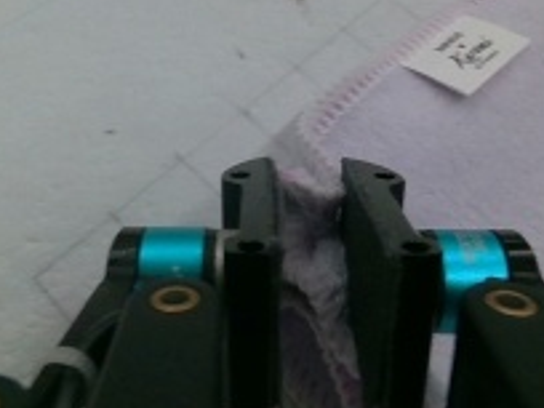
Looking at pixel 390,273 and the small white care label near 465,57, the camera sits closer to pixel 390,273.
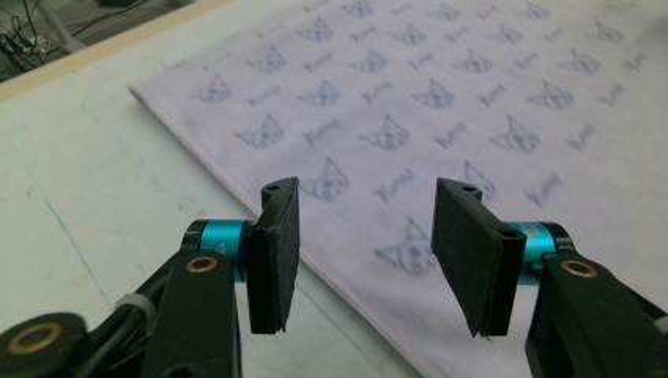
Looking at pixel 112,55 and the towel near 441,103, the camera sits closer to the towel near 441,103.
